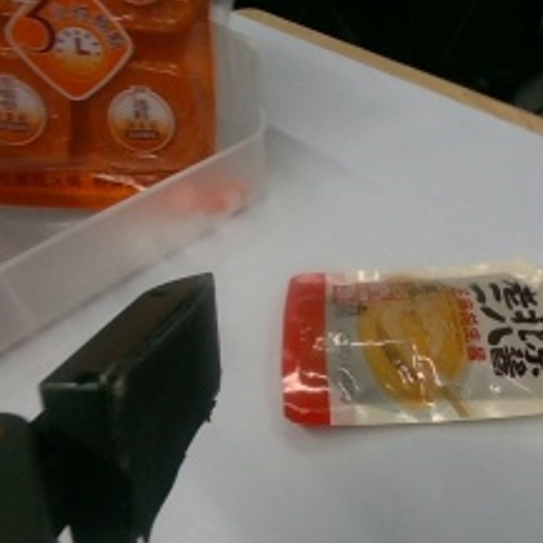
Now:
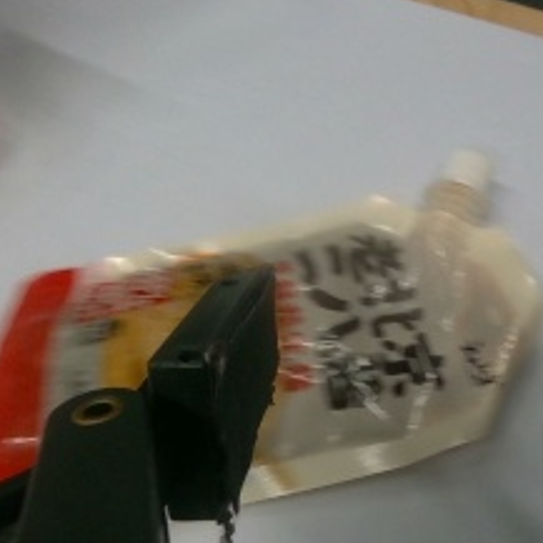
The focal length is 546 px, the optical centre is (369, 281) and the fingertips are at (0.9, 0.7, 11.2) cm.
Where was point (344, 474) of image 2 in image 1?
[500, 413]
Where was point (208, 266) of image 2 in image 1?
[415, 284]
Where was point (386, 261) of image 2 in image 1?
[526, 299]
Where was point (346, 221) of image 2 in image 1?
[499, 271]
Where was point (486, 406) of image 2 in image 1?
out of view
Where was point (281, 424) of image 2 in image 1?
[465, 378]
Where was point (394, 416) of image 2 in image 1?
[532, 386]
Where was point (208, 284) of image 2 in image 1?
[417, 293]
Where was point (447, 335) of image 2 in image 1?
out of view
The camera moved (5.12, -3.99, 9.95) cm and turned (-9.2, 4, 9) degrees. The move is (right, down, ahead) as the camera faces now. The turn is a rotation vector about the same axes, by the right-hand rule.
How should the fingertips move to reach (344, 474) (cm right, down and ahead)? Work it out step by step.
Same point in image 1: (500, 413)
Lens distortion: small
Without the rotation = (500, 413) rotated by (9.2, -4, -9) degrees = (469, 304)
Disparity in y = 304 - 474 = -170 px
Pixels from centre = 304 - 281 = 23 px
Depth = (focal length · move down - pixels from centre · move ahead) / disparity = (546 · (-3.99) - 23 · 9.95) / (-170) = (-2178.54 - 228.85) / (-170) = -2407.39 / (-170) = 14.2 cm
Right of the camera = (x - centre x) · depth / focal length = (344 - 369) · 14.2 / 546 = -0.7 cm
Down from the camera = (y - centre y) · depth / focal length = (474 - 281) · 14.2 / 546 = 5.0 cm
Offset = (right, down, depth) - fingertips = (-0.7, 5.0, 14.2) - (0.9, 0.7, 11.2) = (-1.6, 4.3, 3.0) cm
If I closed now, would that point be between the fingertips? no
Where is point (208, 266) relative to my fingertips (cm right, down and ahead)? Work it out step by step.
Same point in image 1: (415, 284)
Lens distortion: small
Without the rotation = (415, 284) rotated by (9.2, -4, -9) degrees = (370, 192)
Disparity in x = 370 - 208 = 162 px
Pixels from centre = 370 - 369 = 1 px
Depth = (focal length · move right - pixels from centre · move ahead) / disparity = (546 · 5.12 - 1 · 9.95) / 162 = (2795.52 - 9.95) / 162 = 2785.57 / 162 = 17.2 cm
Right of the camera = (x - centre x) · depth / focal length = (208 - 369) · 17.2 / 546 = -5.1 cm
Down from the camera = (y - centre y) · depth / focal length = (266 - 281) · 17.2 / 546 = -0.5 cm
Offset = (right, down, depth) - fingertips = (-5.1, -0.5, 17.2) - (0.9, 0.7, 11.2) = (-6.0, -1.2, 6.0) cm
If I closed now, would that point be between the fingertips? no
